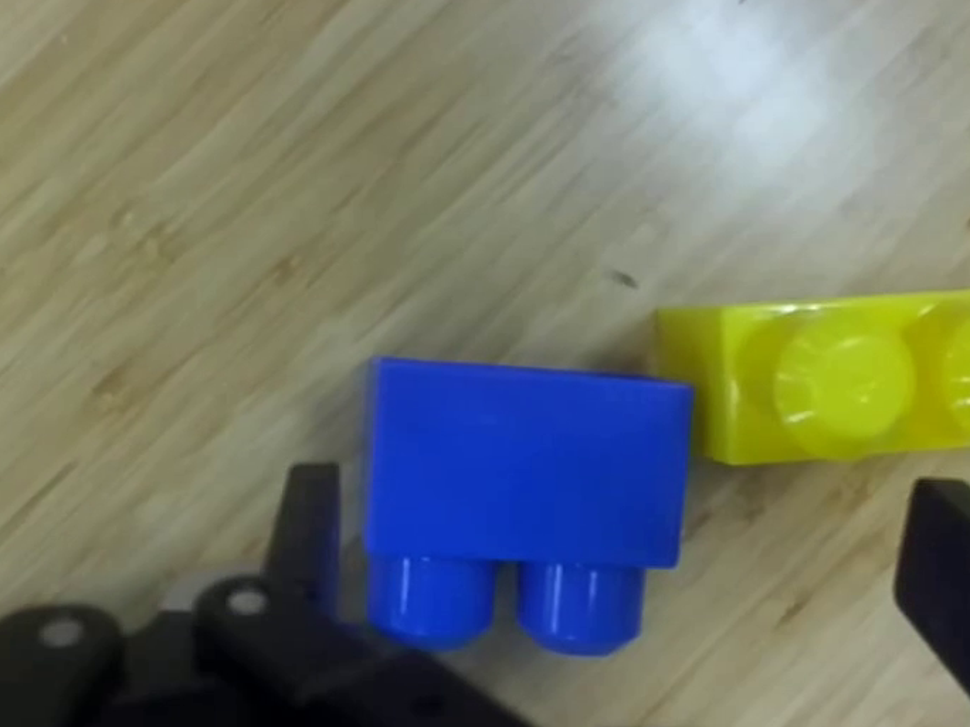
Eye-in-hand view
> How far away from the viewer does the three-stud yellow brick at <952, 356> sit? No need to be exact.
Around 19 cm
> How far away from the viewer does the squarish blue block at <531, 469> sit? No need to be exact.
Around 20 cm
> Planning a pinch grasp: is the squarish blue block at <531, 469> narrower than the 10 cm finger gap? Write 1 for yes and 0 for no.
1
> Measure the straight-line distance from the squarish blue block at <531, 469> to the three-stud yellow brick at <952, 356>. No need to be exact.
Around 8 cm
